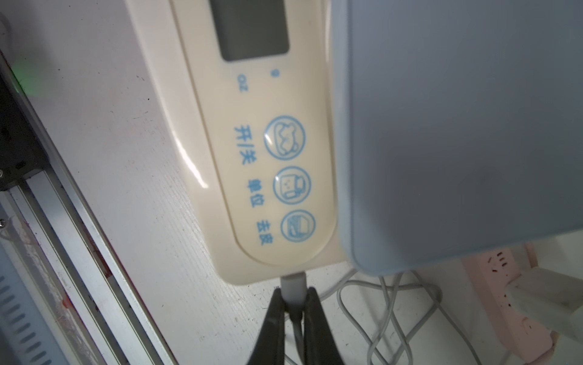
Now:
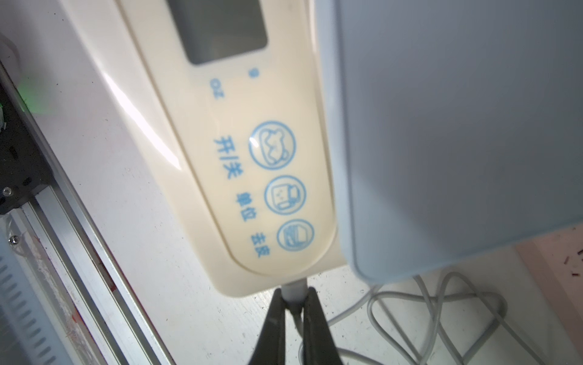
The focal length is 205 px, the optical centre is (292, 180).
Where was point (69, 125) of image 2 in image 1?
[69, 112]
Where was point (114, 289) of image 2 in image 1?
[109, 276]
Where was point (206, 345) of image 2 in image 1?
[200, 329]
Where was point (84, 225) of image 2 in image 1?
[81, 212]
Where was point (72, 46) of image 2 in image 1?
[78, 33]
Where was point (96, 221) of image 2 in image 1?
[94, 209]
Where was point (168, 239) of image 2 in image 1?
[169, 230]
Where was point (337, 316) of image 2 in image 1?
hidden
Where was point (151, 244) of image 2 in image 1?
[151, 234]
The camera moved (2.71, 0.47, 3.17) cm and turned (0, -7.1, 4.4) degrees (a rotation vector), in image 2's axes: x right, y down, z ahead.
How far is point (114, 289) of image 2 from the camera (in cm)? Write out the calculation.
Match in image 1: (109, 276)
Lens distortion: small, but non-square pixels can throw off triangulation
Estimated depth ≈ 22.9 cm
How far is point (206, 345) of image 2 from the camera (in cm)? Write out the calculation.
Match in image 1: (200, 329)
Lens distortion: small, but non-square pixels can throw off triangulation
Estimated depth ≈ 21.9 cm
